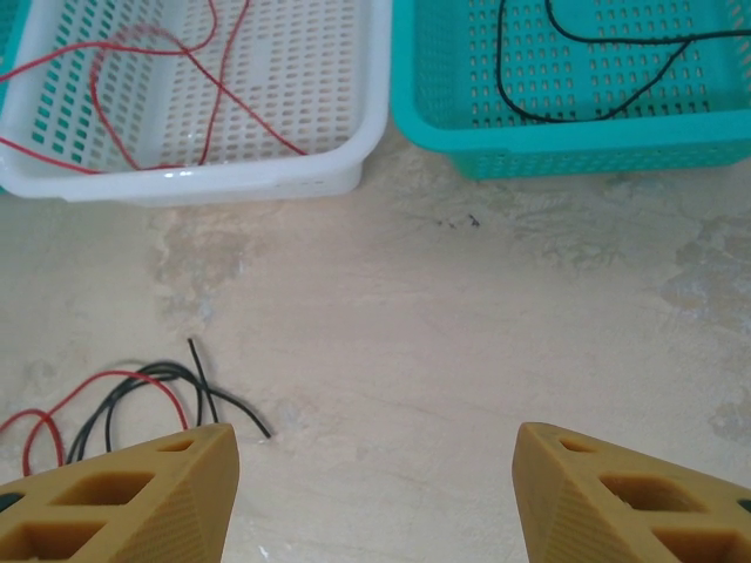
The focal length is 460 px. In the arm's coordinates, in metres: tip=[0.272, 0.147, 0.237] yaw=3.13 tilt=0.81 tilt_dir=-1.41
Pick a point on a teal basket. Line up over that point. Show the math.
Teal basket: pixel (692, 122)
Spot straight below the gripper: (438, 437)
Error right in the image ≈ 0.135 m
Error up in the image ≈ 0.147 m
Image right, in the arm's axes = (cos(yaw), sin(yaw)) = (cos(3.13), sin(3.13)) = (-1.000, 0.012)
Image up, in the arm's axes = (-sin(yaw), cos(yaw)) = (-0.012, -1.000)
Move = error right * image right + error up * image up = 0.135 * (-1.000, 0.012) + 0.147 * (-0.012, -1.000) = (-0.137, -0.145) m
Target = tip + move = (0.272, 0.147) + (-0.137, -0.145) = (0.135, 0.002) m
Distance to move = sqrt((-0.137)^2 + (-0.145)^2) = 0.199 m
Already lined up (within 0.02 m)? 0.199 >= 0.02, so no
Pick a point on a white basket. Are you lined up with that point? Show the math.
White basket: pixel (309, 63)
Spot straight below the gripper: (438, 437)
Error right in the image ≈ -0.099 m
Error up in the image ≈ 0.308 m
Image right, in the arm's axes = (cos(yaw), sin(yaw)) = (cos(3.13), sin(3.13)) = (-1.000, 0.012)
Image up, in the arm's axes = (-sin(yaw), cos(yaw)) = (-0.012, -1.000)
Move = error right * image right + error up * image up = -0.099 * (-1.000, 0.012) + 0.308 * (-0.012, -1.000) = (0.095, -0.309) m
Target = tip + move = (0.272, 0.147) + (0.095, -0.309) = (0.367, -0.162) m
Distance to move = sqrt(0.095^2 + (-0.309)^2) = 0.323 m
Lined up (within 0.02 m)? 0.323 >= 0.02, so no
